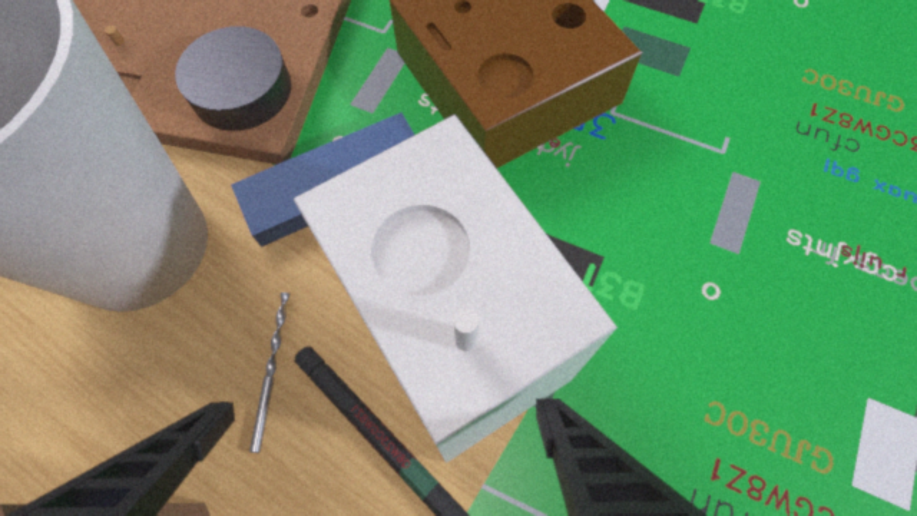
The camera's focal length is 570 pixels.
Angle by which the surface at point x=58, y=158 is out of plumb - 7°
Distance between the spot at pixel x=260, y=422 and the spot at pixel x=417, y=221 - 104 millimeters
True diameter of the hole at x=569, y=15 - 15 millimeters
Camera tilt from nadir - 23°
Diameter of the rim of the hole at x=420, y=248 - 29 millimeters
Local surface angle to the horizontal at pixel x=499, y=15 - 0°
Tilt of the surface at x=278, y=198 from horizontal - 0°
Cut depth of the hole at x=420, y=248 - 4 millimeters
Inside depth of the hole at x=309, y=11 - 6 millimeters
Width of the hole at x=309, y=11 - 9 millimeters
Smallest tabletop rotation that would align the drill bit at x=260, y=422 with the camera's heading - 6°
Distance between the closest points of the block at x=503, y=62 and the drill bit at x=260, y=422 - 99 millimeters
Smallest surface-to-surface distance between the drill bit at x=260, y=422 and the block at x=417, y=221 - 21 millimeters
